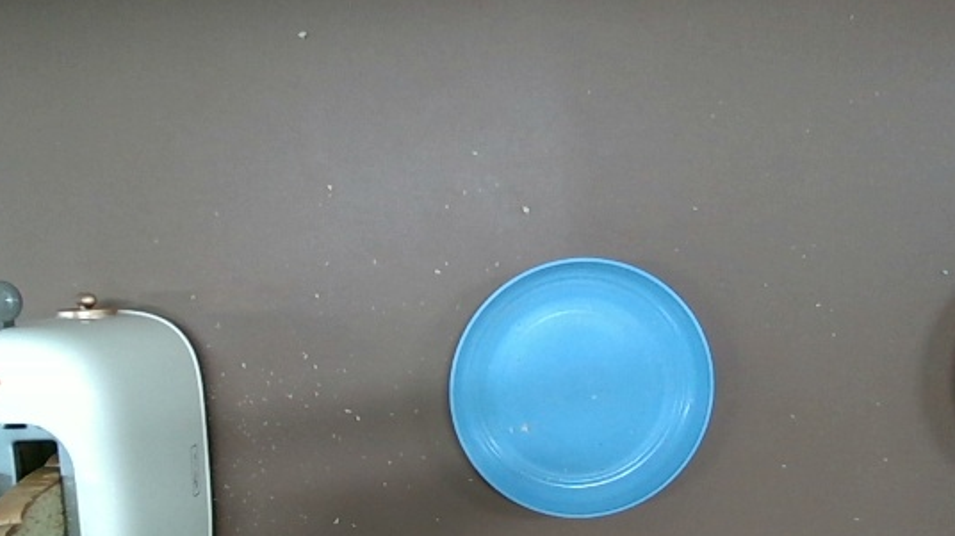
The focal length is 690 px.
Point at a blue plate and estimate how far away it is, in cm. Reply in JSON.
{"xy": [583, 381], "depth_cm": 53.4}
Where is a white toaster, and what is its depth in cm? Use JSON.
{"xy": [97, 385], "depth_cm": 38.3}
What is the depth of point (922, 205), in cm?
52.8
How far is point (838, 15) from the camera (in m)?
0.510
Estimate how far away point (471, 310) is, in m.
0.534
